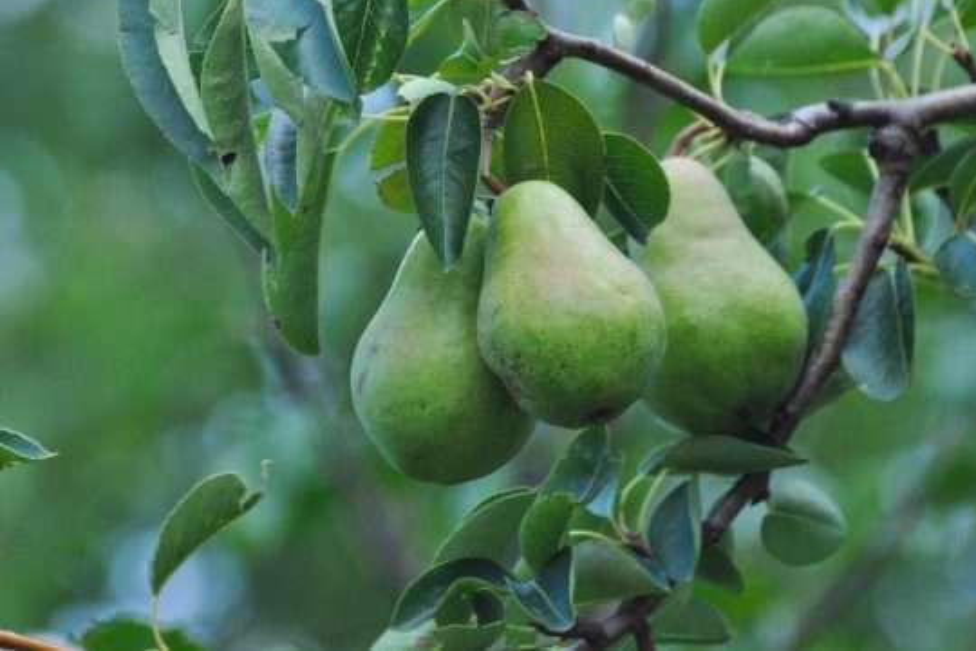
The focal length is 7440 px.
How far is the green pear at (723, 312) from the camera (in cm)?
244.8
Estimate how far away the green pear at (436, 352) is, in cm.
238.4
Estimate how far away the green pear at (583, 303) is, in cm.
236.4
